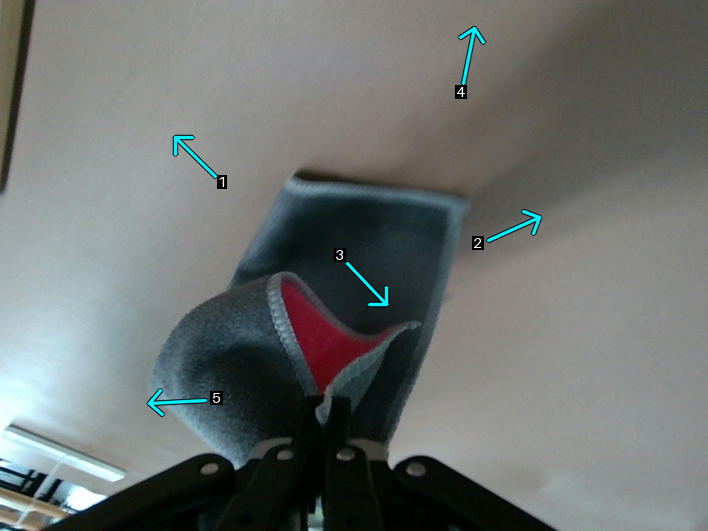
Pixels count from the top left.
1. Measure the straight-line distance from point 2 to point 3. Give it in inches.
The distance is about 3.5 inches.
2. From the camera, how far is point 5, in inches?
20.9 inches or so.
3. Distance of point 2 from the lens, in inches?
It's about 8.0 inches away.
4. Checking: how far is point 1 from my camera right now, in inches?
I'd estimate 8.7 inches.
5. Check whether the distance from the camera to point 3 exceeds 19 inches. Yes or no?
no
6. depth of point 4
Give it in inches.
Close to 6.0 inches.
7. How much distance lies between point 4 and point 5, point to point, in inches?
21.5 inches
